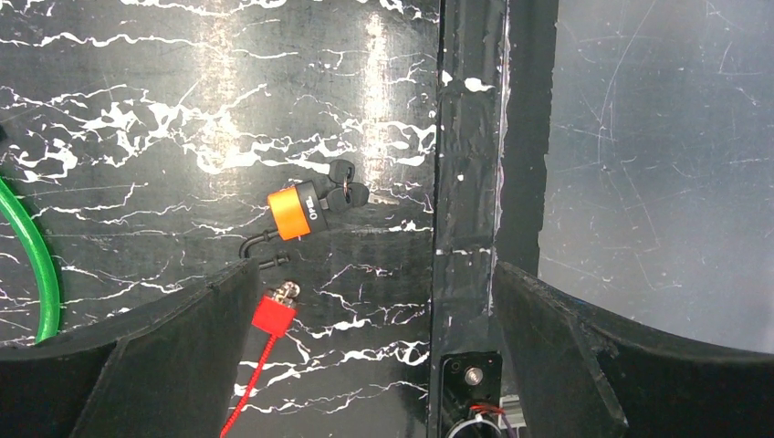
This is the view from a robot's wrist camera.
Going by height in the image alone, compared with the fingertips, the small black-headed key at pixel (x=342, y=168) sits higher.
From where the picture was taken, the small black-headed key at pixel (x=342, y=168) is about 14.2in away.
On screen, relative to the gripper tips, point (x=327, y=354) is lower.
